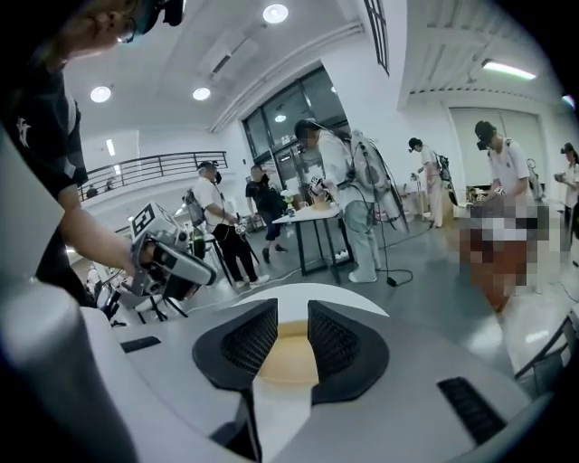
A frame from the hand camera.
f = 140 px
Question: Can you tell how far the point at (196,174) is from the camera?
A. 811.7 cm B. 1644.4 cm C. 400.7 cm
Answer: C.

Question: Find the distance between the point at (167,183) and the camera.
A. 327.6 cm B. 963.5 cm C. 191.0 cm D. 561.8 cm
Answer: A.

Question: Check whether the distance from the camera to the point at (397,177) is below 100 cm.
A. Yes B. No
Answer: B.

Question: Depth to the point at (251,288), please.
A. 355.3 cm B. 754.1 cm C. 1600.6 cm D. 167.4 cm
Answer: D.

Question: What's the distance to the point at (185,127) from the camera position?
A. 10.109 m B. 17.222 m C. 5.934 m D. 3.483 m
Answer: D.

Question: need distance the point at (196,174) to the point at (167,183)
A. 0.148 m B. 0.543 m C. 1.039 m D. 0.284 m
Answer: C.

